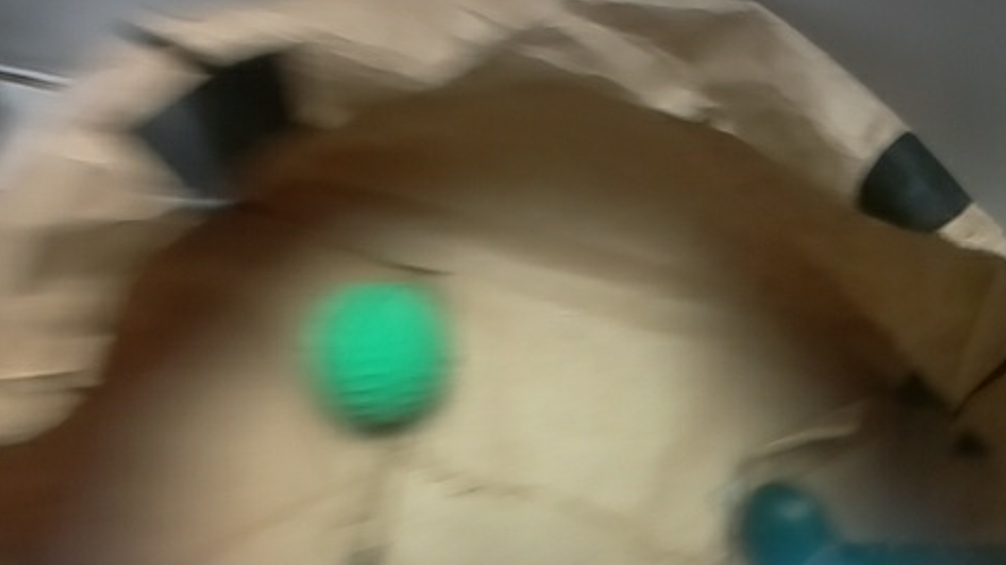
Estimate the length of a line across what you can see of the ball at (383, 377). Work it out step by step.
Real size: about 4.4 cm
Edges: (363, 282), (395, 431)
Size in pixels = sqrt((395 - 363)^2 + (431 - 282)^2) = 152 px
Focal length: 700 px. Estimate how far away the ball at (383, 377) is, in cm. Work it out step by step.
Distance = focal length * real size / size in pixels = 700 * 4.4 / 152 = 20.3 cm
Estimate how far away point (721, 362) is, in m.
0.221
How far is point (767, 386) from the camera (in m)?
0.219
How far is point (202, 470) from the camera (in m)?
0.211
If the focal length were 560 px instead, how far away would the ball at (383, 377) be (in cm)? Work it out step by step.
Distance = focal length * real size / size in pixels = 560 * 4.4 / 152 = 16.2 cm
